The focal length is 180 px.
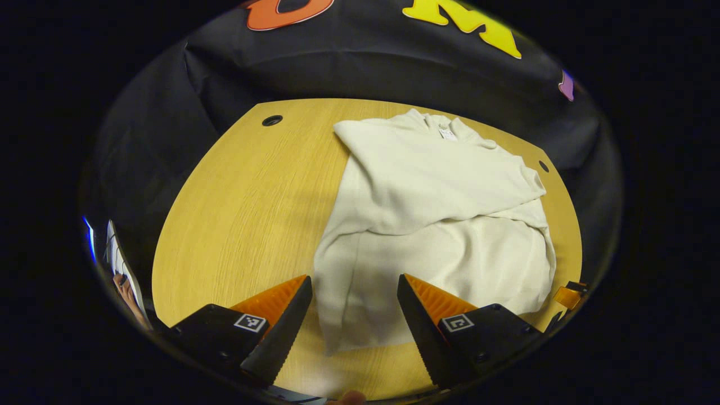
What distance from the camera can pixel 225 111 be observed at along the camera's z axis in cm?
37.3

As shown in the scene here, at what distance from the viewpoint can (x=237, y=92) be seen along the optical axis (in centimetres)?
31.3
